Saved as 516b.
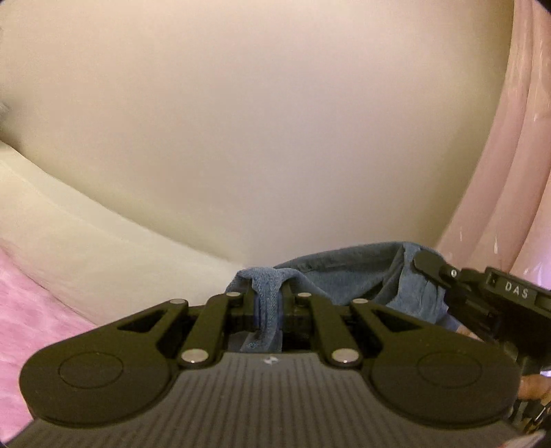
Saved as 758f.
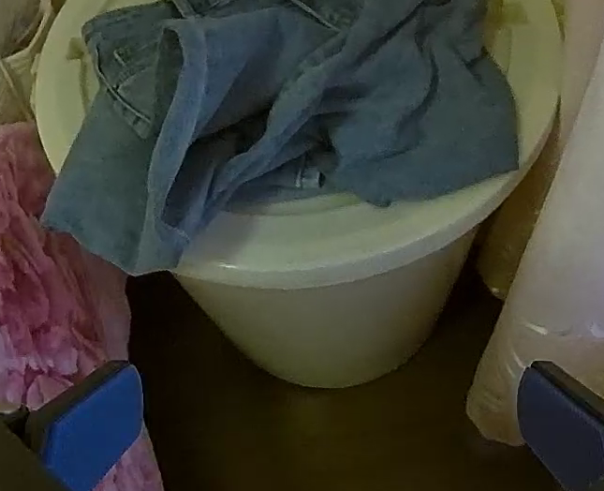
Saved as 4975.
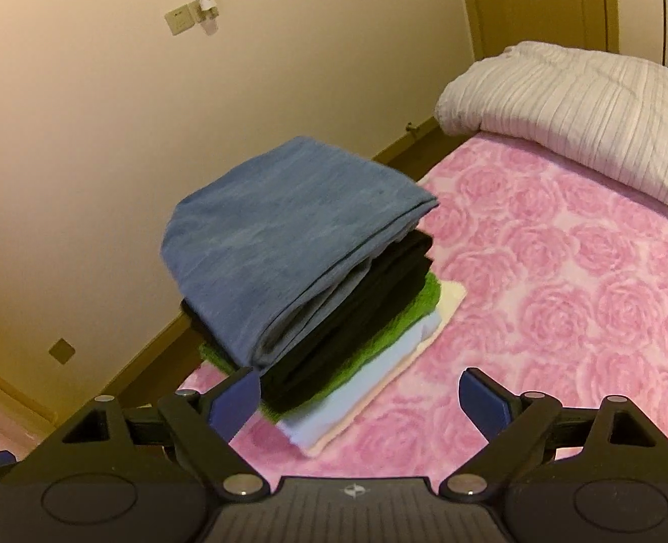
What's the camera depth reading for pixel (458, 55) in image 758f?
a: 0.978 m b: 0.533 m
b
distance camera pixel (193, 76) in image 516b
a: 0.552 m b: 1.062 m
a
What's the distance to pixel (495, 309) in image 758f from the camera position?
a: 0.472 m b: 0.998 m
b
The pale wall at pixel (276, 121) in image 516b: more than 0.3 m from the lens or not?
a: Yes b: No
a
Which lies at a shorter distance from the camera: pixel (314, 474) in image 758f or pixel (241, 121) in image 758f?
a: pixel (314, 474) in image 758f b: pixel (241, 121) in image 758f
b
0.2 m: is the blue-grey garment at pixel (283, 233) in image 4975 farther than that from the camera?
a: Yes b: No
a
